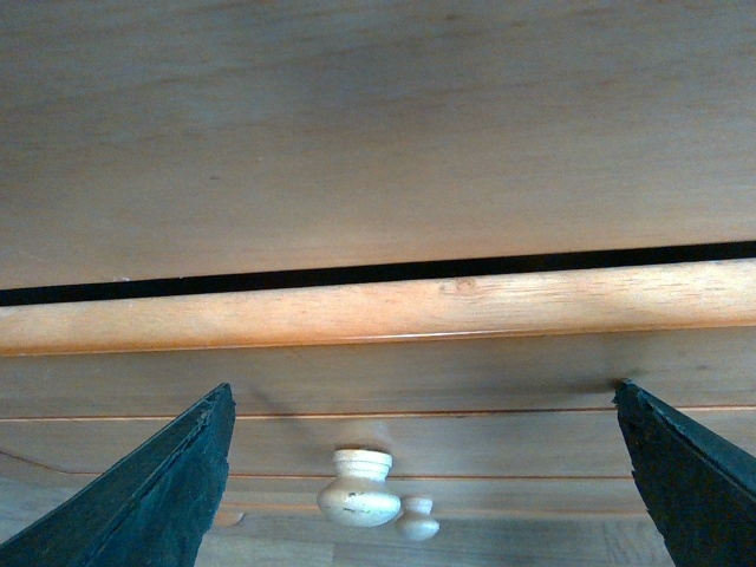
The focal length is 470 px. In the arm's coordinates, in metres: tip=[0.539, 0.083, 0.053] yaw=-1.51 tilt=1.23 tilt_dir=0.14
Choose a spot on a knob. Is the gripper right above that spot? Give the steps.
Knob: pixel (360, 487)
Going straight down, the gripper lands at: (415, 394)
Error right in the image ≈ -0.021 m
Error up in the image ≈ -0.006 m
Image right, in the arm's axes = (cos(yaw), sin(yaw)) = (cos(-1.51), sin(-1.51)) = (0.061, -0.998)
Image up, in the arm's axes = (-sin(yaw), cos(yaw)) = (0.998, 0.061)
Move = error right × image right + error up × image up = -0.021 × (0.061, -0.998) + (-0.006) × (0.998, 0.061) = (-0.007, 0.021) m
New position = tip + move = (0.539, 0.083) + (-0.007, 0.021) = (0.532, 0.104) m
Length of the move = √((-0.007)² + 0.021²) = 0.022 m
Lined up (within 0.02 m)? 0.022 ≥ 0.02, so no
